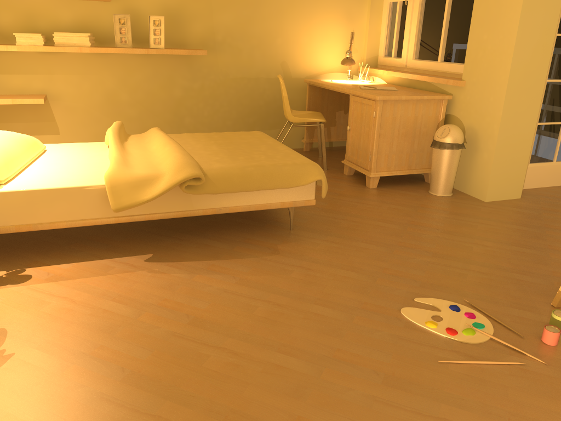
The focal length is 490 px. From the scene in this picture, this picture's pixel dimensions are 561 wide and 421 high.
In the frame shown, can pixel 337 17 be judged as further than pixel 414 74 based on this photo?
Yes

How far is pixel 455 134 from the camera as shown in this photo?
11.7 ft

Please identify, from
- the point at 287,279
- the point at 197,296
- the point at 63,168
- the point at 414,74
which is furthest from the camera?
the point at 414,74

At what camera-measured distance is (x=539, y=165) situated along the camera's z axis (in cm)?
396

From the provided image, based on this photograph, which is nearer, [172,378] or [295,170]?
[172,378]

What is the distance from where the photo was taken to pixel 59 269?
2380 millimetres

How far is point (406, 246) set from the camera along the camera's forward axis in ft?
9.14

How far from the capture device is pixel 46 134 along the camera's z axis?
4.26m

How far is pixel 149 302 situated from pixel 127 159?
0.96m

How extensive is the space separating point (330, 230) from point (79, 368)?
1694 mm

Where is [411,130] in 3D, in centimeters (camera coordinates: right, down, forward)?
(104, -63, 384)

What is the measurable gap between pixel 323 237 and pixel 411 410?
55.8 inches

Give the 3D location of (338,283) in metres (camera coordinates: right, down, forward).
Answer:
(0.28, 0.35, 2.35)

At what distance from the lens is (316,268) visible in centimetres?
249

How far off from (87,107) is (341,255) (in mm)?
2870

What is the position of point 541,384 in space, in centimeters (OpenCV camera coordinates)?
(91, 61, 170)

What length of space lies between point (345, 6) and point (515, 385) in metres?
4.10

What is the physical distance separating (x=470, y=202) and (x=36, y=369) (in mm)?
3027

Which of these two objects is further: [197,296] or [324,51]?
[324,51]

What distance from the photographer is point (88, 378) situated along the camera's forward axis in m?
1.64

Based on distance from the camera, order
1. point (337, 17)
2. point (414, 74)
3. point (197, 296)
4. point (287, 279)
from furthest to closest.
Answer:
point (337, 17), point (414, 74), point (287, 279), point (197, 296)

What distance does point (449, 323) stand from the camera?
80.0 inches

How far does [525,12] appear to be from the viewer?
3199 millimetres
